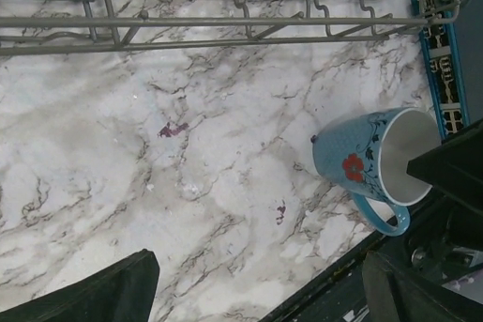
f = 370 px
Q1. can u tell if the blue mug is left or right of gripper
A1. right

Q2. tool tip to the rack @ (20, 20), distance please
Roughly is fine.
A2. 200 mm

Q3. gripper pushed 340 mm where it points... still short of the blue mug? (Y/N)
A3. N

